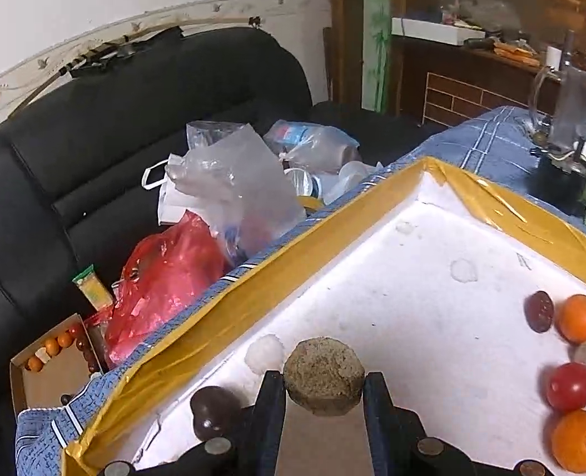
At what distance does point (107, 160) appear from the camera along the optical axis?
27.51 inches

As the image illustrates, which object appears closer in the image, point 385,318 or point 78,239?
point 385,318

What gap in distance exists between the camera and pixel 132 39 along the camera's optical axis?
2.641 feet

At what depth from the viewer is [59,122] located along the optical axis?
0.612 meters

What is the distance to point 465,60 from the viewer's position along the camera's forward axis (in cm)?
80.1

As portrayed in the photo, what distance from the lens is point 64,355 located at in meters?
0.543

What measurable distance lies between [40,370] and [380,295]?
0.683 metres

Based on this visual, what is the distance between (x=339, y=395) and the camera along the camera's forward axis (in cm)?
10.4

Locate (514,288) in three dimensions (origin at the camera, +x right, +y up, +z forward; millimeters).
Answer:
(154, -31, 202)

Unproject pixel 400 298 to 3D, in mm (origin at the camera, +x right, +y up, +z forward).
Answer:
(66, -37, 201)

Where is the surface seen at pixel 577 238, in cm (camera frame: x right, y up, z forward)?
(21.0, 0.9, 19.2)

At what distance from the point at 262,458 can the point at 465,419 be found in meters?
0.123

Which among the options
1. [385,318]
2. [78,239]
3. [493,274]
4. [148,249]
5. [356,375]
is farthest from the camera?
[78,239]

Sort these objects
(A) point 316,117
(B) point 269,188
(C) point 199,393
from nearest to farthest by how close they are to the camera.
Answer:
(C) point 199,393 → (B) point 269,188 → (A) point 316,117

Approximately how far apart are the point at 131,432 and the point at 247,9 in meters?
1.311

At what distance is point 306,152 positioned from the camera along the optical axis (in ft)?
2.564

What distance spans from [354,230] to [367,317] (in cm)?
6.0

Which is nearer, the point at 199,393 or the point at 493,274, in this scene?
the point at 199,393

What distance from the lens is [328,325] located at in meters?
0.189

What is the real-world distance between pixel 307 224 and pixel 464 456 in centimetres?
21.8

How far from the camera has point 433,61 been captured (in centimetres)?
89.5

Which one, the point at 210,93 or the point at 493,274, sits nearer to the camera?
the point at 493,274

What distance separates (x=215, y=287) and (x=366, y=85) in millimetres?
1285
